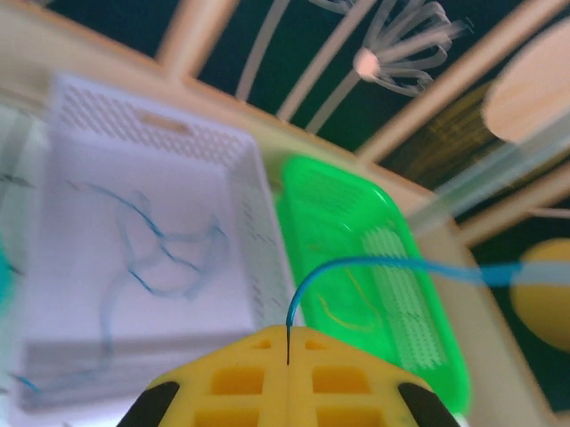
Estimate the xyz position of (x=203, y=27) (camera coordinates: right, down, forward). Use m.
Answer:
(-0.092, -0.216, 0.401)

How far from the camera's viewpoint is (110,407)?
306 mm

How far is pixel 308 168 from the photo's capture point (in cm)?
54.5

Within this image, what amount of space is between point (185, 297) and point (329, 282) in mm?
245

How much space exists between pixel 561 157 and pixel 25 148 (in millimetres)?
820

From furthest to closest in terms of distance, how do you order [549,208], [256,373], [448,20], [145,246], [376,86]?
[549,208]
[376,86]
[448,20]
[145,246]
[256,373]

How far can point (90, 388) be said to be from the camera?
305 mm

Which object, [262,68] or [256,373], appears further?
[262,68]

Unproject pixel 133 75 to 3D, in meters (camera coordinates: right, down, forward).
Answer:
(-0.187, -0.175, 0.434)

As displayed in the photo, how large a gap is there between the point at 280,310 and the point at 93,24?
0.38 metres

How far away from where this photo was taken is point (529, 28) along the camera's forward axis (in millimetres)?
463

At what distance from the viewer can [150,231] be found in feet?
1.39

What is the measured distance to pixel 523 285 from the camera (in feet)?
2.04

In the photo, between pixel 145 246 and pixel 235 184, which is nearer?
pixel 145 246

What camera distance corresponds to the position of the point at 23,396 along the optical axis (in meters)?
0.28

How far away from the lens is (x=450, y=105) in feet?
1.82

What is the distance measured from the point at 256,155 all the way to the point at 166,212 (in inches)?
5.82
